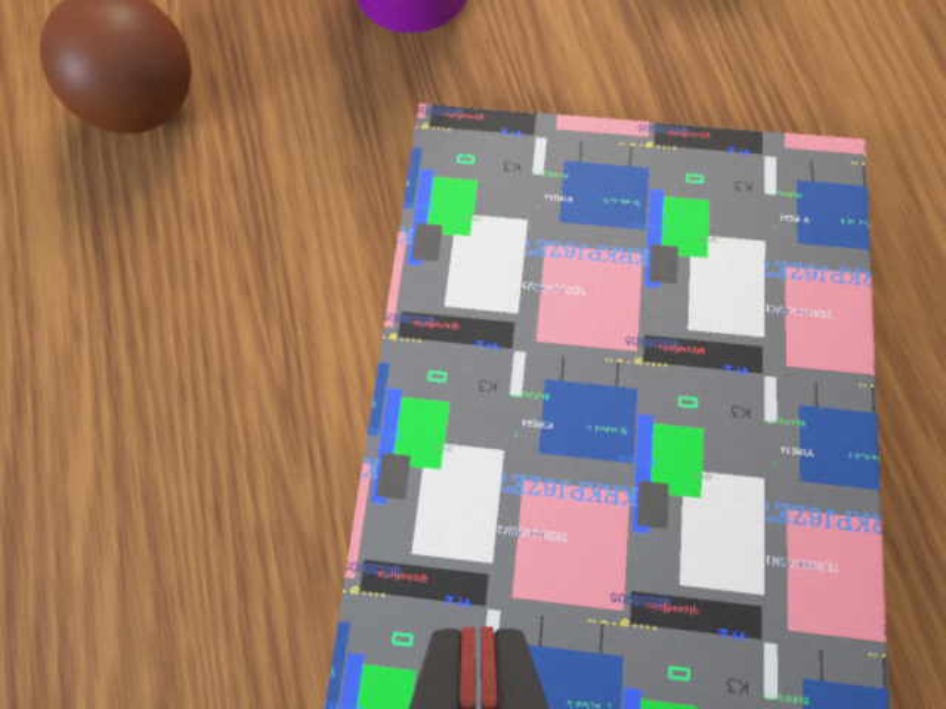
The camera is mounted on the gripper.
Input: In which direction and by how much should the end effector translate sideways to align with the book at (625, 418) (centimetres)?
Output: 4.2cm to the right to line up with the book at (625, 418).
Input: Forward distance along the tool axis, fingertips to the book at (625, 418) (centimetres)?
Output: Roughly 8.8cm.
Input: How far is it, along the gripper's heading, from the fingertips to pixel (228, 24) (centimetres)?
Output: Estimated 16.5cm.
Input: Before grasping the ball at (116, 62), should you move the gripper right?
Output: No
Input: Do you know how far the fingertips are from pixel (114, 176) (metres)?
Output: Looks like 0.202m.
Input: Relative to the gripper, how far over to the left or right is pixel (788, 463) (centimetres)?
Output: Roughly 8.5cm to the right for pixel (788, 463).
